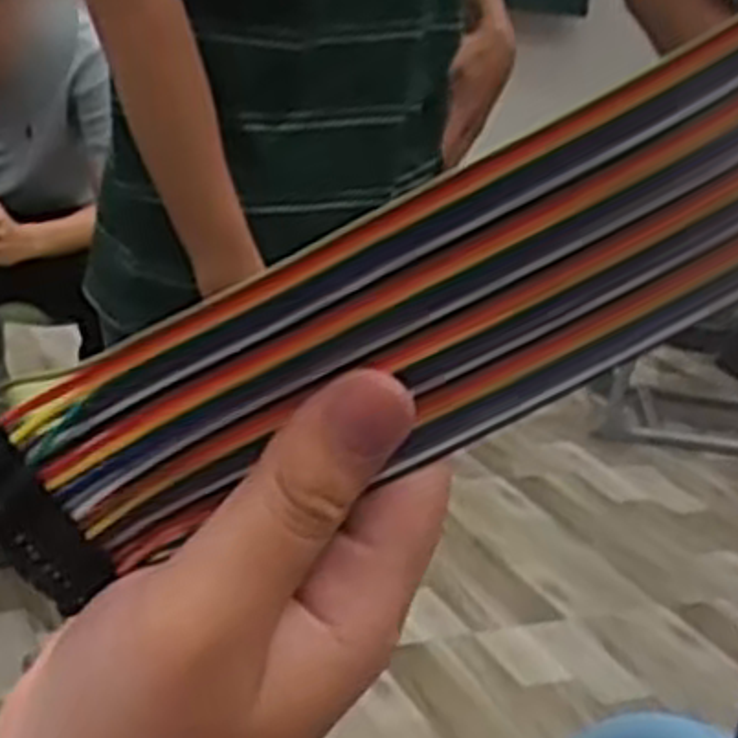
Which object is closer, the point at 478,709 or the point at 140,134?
the point at 140,134

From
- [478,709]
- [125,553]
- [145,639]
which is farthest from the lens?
[478,709]

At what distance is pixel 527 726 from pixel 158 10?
1262 mm

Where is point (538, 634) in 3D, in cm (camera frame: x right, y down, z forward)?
(29.5, 46.0, 219.5)

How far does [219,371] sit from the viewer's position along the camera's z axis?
9.39 inches

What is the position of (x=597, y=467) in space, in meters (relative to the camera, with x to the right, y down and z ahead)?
(0.503, 0.217, 2.800)

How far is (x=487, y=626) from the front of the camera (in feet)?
6.99

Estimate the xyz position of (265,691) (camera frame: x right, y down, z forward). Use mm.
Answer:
(-20, 61, 240)

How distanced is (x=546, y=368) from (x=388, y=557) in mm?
50

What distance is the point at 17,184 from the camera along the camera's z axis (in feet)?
7.10

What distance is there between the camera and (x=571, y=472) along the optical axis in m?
2.71

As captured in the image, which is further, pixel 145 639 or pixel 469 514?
pixel 469 514

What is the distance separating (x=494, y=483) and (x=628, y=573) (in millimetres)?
359

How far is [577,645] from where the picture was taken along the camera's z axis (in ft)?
7.13

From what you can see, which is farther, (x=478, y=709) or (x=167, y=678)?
(x=478, y=709)

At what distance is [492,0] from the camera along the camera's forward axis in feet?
3.99

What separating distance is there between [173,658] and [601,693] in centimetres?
191.1

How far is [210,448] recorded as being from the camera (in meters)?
0.25

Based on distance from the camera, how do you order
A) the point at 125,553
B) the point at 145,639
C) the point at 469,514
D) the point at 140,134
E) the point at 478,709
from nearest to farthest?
the point at 145,639 < the point at 125,553 < the point at 140,134 < the point at 478,709 < the point at 469,514

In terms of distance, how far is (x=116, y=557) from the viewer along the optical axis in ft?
0.84

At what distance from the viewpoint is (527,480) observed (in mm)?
2672

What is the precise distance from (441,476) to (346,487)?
0.084 feet
